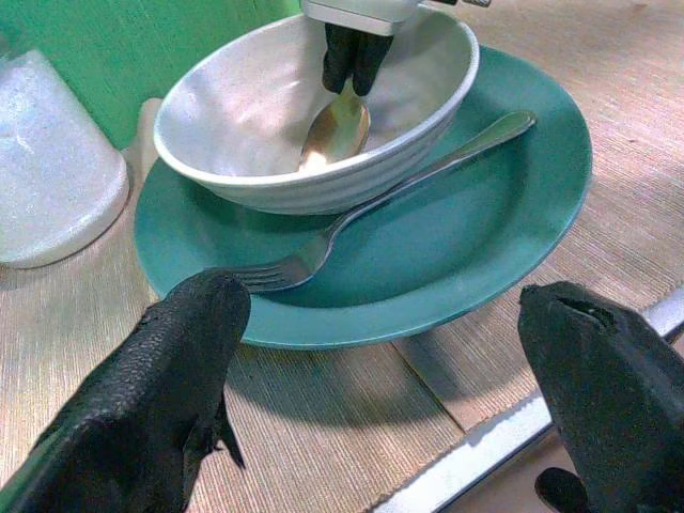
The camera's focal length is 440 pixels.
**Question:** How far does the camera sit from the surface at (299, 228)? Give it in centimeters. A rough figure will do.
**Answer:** approximately 21 centimeters

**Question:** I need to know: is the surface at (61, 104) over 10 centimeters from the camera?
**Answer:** yep

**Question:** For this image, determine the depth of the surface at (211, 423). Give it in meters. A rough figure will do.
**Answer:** approximately 0.08 meters

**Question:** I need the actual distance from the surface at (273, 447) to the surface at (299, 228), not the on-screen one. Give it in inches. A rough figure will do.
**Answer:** approximately 4 inches

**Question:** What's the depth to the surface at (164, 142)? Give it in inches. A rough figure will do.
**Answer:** approximately 8 inches

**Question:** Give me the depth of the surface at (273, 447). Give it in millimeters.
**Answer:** approximately 156 millimeters

